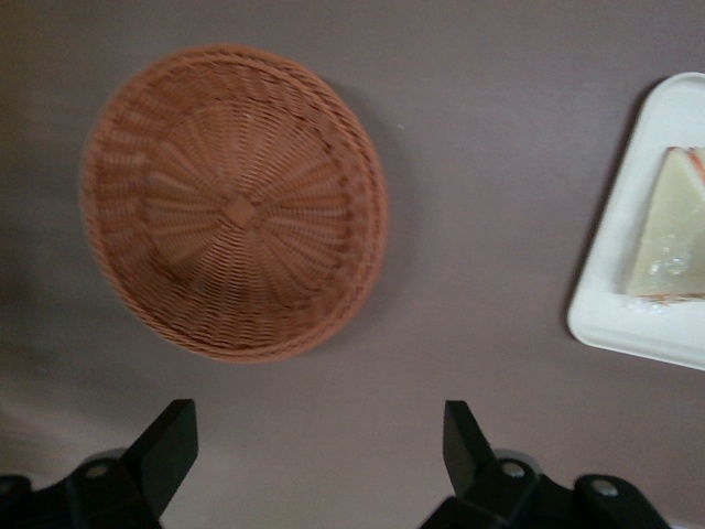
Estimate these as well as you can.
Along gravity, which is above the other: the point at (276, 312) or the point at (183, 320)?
The point at (183, 320)
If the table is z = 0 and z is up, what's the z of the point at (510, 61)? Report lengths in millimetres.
0 mm
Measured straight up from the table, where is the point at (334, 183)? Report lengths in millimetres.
17 mm
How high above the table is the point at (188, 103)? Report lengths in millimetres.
21 mm
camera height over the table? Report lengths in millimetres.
436 mm
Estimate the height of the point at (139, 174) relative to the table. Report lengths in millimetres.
15 mm
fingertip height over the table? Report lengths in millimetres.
293 mm
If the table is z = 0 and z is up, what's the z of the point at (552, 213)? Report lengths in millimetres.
0 mm
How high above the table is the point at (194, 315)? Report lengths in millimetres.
30 mm
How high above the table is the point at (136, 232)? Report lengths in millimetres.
20 mm
